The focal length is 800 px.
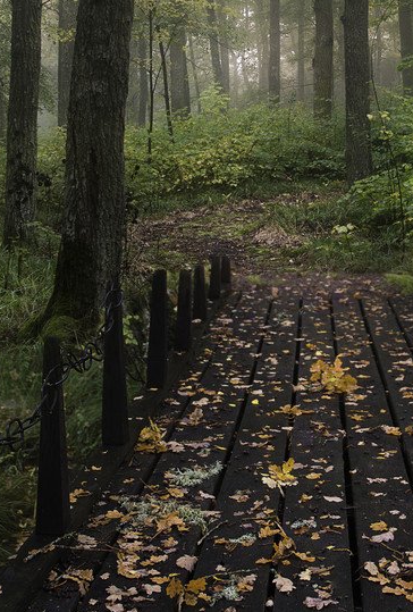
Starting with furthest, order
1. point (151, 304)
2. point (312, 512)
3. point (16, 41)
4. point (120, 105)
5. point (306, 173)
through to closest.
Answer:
point (306, 173) → point (16, 41) → point (120, 105) → point (151, 304) → point (312, 512)

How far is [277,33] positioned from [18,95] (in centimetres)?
1715

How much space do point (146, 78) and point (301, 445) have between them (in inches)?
1088

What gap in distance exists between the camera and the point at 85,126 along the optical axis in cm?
669

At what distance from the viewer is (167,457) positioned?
4.96 metres

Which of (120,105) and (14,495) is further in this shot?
(120,105)

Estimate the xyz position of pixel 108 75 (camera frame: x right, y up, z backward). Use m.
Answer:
(-0.82, 1.93, -6.63)

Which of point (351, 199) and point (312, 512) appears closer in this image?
point (312, 512)

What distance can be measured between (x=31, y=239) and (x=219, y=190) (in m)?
5.77

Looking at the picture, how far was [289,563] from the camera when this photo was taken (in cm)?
371

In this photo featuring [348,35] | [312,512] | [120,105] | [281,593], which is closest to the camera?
[281,593]

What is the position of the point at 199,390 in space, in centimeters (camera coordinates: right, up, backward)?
(-4, -61, -618)

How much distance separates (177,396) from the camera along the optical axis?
238 inches

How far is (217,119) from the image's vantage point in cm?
1888

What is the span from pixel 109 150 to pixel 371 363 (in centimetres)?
283

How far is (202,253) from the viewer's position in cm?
1158

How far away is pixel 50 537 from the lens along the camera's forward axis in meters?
3.92

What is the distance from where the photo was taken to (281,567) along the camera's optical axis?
145 inches

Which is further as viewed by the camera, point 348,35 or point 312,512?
point 348,35

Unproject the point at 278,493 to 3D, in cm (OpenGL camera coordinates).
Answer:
(40, -99, -444)

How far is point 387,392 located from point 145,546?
2685 mm

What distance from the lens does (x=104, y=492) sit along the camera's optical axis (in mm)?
4488

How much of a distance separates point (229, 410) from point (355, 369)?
4.38 feet
